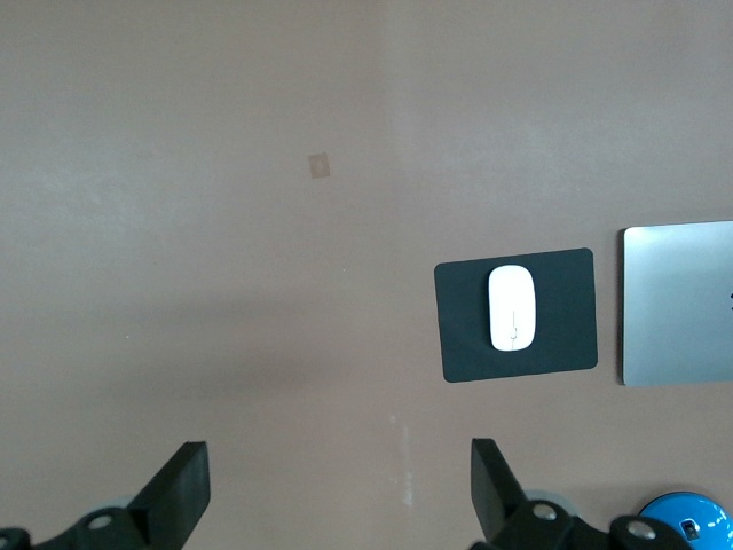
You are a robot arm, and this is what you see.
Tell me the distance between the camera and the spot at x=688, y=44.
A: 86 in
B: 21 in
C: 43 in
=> B
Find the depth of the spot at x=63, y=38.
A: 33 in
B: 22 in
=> B
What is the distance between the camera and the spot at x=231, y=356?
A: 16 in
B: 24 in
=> B
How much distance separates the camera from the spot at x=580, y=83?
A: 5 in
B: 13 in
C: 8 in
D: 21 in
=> D
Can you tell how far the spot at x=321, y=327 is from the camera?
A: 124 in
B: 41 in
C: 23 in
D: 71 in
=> C
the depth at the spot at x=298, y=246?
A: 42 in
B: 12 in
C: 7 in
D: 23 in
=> D
